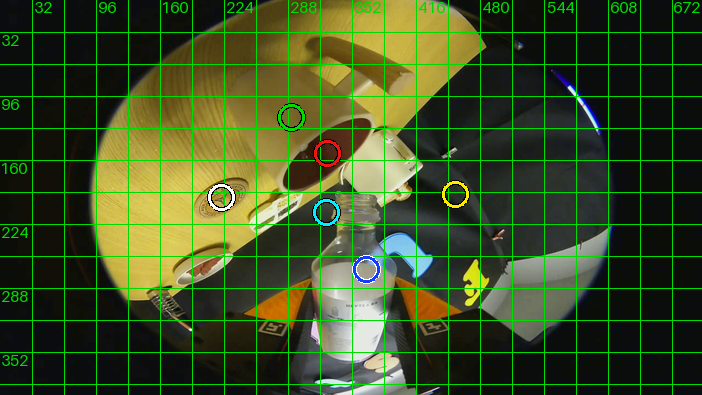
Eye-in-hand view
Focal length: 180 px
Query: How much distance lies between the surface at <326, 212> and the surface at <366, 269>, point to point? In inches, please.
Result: Roughly 25.9 inches.
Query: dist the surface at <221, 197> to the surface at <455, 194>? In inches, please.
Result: Just about 47.1 inches.
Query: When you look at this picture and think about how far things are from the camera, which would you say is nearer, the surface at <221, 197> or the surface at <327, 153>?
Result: The surface at <327, 153> is closer.
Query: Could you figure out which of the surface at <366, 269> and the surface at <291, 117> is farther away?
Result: The surface at <366, 269> sits farther back.
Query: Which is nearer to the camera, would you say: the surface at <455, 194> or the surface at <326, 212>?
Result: I'd say the surface at <326, 212>.
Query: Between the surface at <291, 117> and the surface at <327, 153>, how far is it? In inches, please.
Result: I get 2.7 inches.
